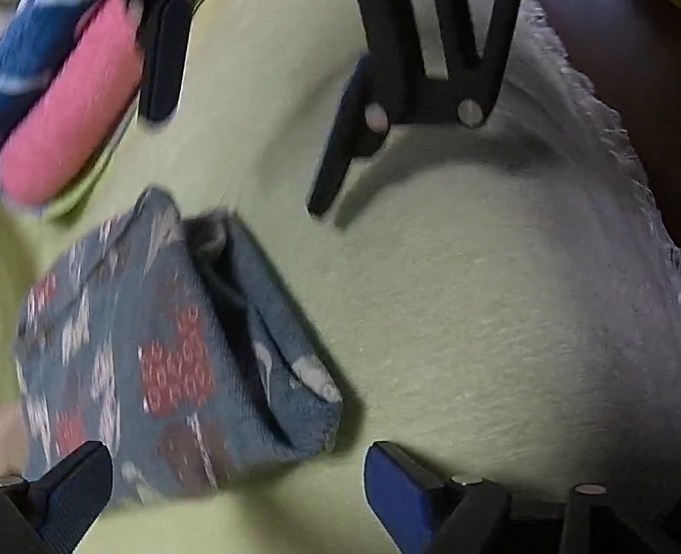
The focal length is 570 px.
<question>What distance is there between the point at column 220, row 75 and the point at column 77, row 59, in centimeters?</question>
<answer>27.6 centimeters</answer>
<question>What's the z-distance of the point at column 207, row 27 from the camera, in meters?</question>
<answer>0.451 meters</answer>
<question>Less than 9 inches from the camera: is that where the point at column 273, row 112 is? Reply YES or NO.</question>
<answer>NO</answer>
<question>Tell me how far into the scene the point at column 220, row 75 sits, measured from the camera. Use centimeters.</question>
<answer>36.7 centimeters</answer>
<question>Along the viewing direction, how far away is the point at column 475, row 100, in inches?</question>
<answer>5.5 inches</answer>
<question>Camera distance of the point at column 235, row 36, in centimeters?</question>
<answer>37.8 centimeters</answer>
